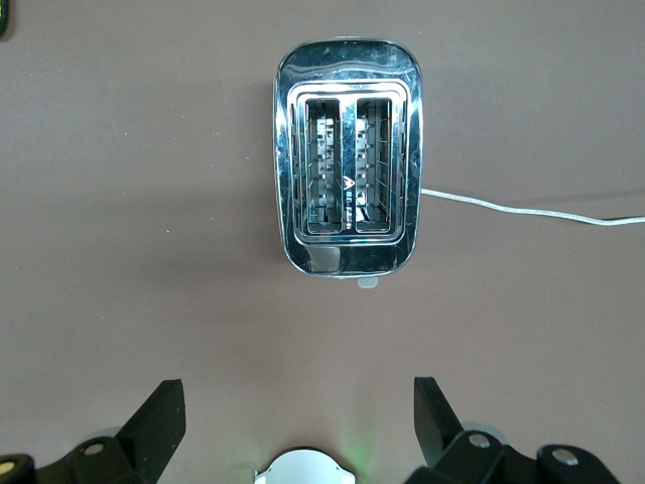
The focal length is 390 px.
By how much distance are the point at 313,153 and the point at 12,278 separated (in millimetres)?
539

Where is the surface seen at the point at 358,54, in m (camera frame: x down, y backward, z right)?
(-0.183, -0.376, 0.032)

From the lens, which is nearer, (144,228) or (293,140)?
(293,140)

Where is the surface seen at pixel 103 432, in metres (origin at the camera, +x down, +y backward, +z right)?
(0.339, -0.695, -0.399)

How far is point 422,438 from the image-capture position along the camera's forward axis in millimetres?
134

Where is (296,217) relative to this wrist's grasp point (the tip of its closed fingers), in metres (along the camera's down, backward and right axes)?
(-0.088, -0.257, -0.019)

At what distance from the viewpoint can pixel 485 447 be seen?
0.331ft

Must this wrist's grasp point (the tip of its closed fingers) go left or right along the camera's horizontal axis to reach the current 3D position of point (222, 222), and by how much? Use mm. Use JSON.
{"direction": "left", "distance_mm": 148}

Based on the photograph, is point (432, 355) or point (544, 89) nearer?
point (544, 89)

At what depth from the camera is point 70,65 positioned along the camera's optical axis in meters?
0.546

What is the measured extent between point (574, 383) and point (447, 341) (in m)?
0.243

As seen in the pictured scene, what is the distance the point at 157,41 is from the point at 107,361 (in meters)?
0.520

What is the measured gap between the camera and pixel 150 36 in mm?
536

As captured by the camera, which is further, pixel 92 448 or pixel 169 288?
pixel 169 288

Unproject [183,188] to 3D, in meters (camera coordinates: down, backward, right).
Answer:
(-0.084, -0.590, -0.214)

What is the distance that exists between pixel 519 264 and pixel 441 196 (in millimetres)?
172

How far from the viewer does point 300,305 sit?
637 mm

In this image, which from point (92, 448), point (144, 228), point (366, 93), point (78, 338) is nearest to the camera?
point (92, 448)

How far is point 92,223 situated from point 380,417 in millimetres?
581

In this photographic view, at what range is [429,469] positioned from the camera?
87 millimetres

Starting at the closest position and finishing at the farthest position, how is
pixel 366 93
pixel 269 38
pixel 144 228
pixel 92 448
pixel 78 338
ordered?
pixel 92 448 < pixel 366 93 < pixel 269 38 < pixel 144 228 < pixel 78 338

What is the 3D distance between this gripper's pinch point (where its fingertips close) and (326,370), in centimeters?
52.8

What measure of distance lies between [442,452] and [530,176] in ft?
1.853

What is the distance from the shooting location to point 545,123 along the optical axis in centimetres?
56.1

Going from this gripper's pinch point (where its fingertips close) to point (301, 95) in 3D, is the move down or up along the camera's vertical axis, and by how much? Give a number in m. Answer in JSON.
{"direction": "up", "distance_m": 0.207}

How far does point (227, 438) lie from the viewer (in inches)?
27.74

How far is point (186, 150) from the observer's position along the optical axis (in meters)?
0.576
